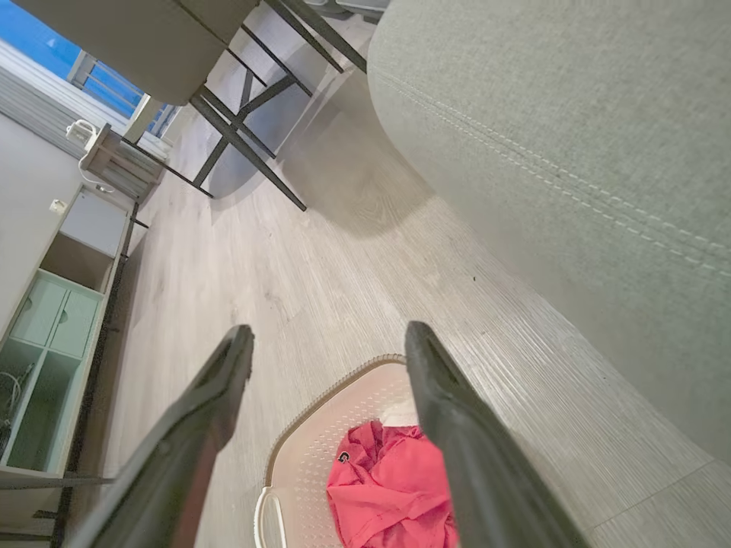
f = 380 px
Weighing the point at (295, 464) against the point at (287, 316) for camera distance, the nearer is the point at (295, 464).
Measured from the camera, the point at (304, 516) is 49.9 cm away.
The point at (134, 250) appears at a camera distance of 246.7 cm.
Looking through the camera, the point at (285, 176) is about 126.6 cm away.
